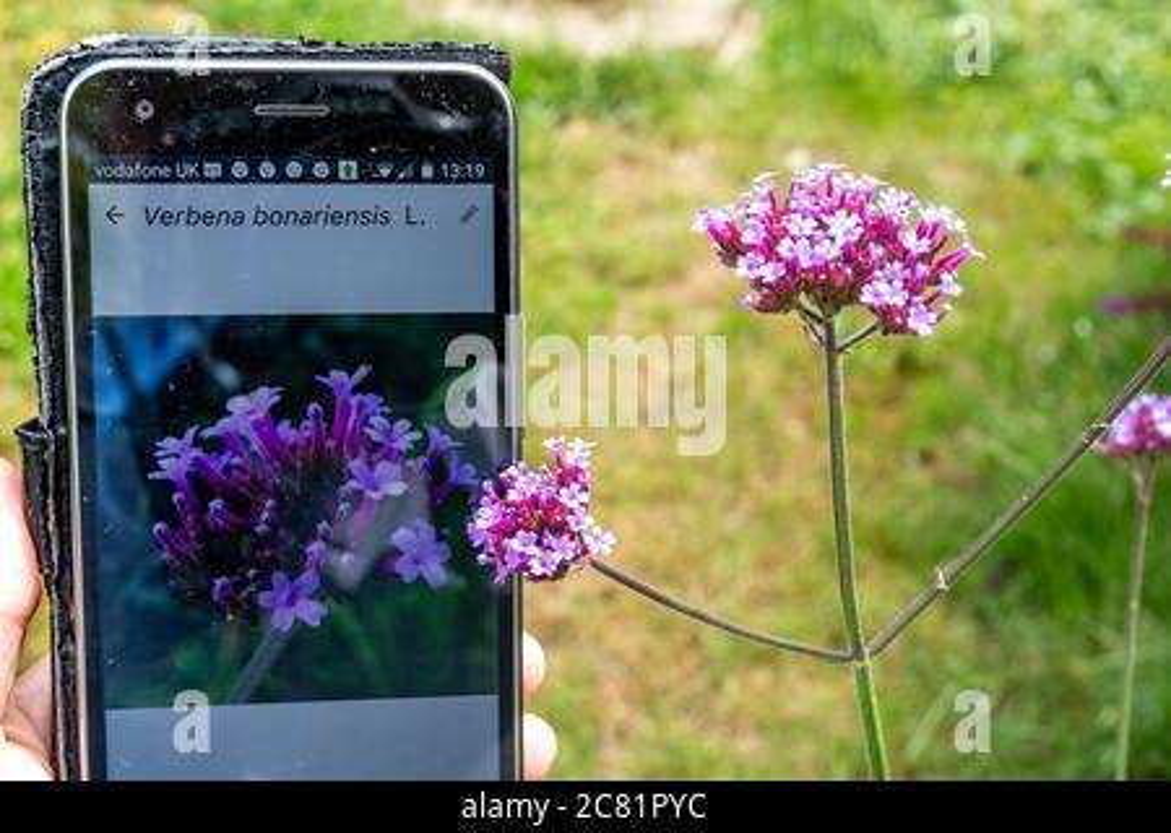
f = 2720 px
Query: What's the camera depth reading for point x=157, y=555?
Options: 39 in | 9 in | 18 in
Result: 18 in
Query: What's the camera depth reading for the green stem located at x=847, y=555?
Options: 10 in | 17 in
Result: 17 in
Query: What's the camera depth reading for point x=167, y=579?
Options: 35 in | 66 in | 18 in
Result: 18 in
Query: What's the camera depth reading for point x=107, y=446?
Options: 18 in | 8 in
Result: 18 in
Query: What's the camera depth reading for point x=365, y=245?
Options: 18 in | 10 in
Result: 18 in
Query: How far do you reckon the green stem located at x=847, y=555 is from point x=157, y=555?
Options: 2 in | 5 in | 1 in
Result: 5 in
